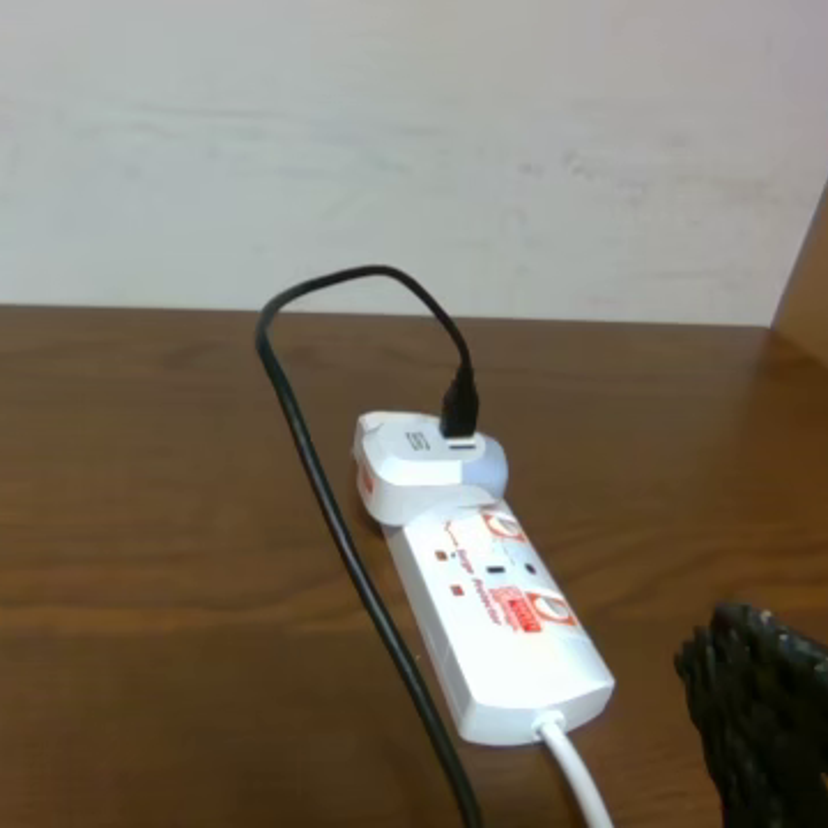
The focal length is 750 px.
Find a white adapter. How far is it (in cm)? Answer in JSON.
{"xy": [523, 670], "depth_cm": 28.3}
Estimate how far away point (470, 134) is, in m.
0.586
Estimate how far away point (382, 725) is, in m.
0.284
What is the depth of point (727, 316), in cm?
70.9
